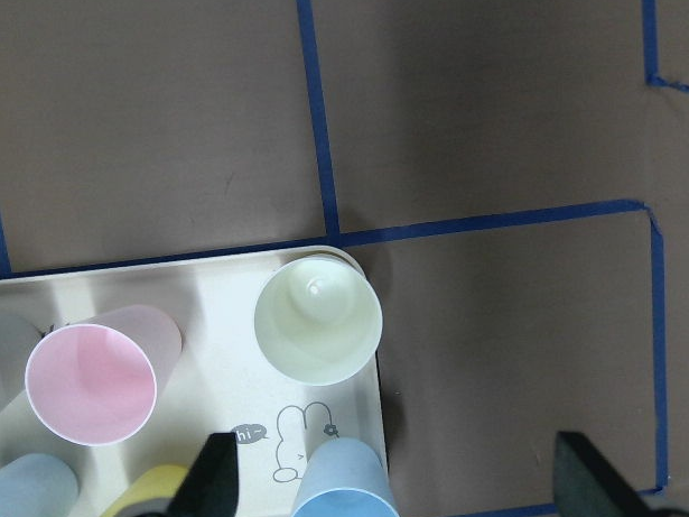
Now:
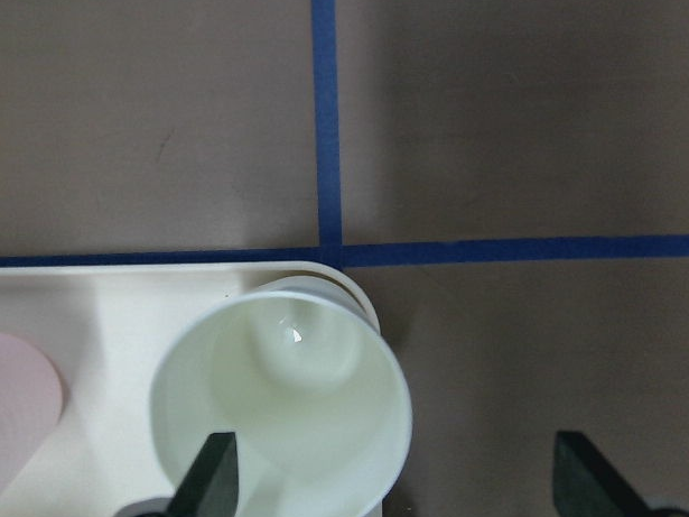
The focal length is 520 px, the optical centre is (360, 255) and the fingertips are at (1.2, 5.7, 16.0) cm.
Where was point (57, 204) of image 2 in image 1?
[167, 224]
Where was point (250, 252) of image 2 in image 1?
[286, 243]
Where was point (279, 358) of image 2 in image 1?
[310, 305]
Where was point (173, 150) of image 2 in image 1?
[234, 186]
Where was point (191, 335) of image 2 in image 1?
[263, 293]
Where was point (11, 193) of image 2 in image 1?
[139, 220]
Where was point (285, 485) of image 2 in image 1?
[321, 364]
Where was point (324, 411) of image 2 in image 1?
[339, 332]
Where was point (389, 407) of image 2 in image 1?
[372, 323]
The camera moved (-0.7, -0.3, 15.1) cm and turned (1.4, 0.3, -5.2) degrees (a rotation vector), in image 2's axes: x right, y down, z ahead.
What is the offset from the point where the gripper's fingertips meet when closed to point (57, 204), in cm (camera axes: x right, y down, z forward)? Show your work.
Match in image 1: (167, 224)
Lens distortion: small
Corrected for the turn = (167, 224) rotated by (-1.4, -0.3, 5.2) degrees = (167, 219)
Disparity in x = 167 - 57 = 110 px
Pixels from centre = 167 - 360 = -193 px
Depth = (focal length · move right - pixels from centre · move ahead) / disparity = (520 · (-0.7) - (-193) · 15.1) / 110 = (-364 - (-2914.3)) / 110 = 2550.3 / 110 = 23.2 cm
Right of the camera = (x - centre x) · depth / focal length = (57 - 360) · 23.2 / 520 = -13.5 cm
Down from the camera = (y - centre y) · depth / focal length = (204 - 255) · 23.2 / 520 = -2.3 cm
From the fingertips = (right, down, depth) - fingertips = (-13.5, -2.3, 23.2) - (1.2, 5.7, 16.0) = (-14.7, -8.0, 7.2) cm
Is that point where the fingertips would close? no
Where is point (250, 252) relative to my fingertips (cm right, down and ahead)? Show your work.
Match in image 1: (286, 243)
Lens distortion: small
Corrected for the turn = (286, 243) rotated by (-1.4, -0.3, 5.2) degrees = (284, 249)
Disparity in x = 284 - 250 = 34 px
Pixels from centre = 284 - 360 = -76 px
Depth = (focal length · move right - pixels from centre · move ahead) / disparity = (520 · (-0.7) - (-76) · 15.1) / 34 = (-364 - (-1147.6)) / 34 = 783.6 / 34 = 23.0 cm
Right of the camera = (x - centre x) · depth / focal length = (250 - 360) · 23.0 / 520 = -4.9 cm
Down from the camera = (y - centre y) · depth / focal length = (252 - 255) · 23.0 / 520 = -0.1 cm
From the fingertips = (right, down, depth) - fingertips = (-4.9, -0.1, 23.0) - (1.2, 5.7, 16.0) = (-6.1, -5.8, 7.0) cm
Is that point where the fingertips would close? no
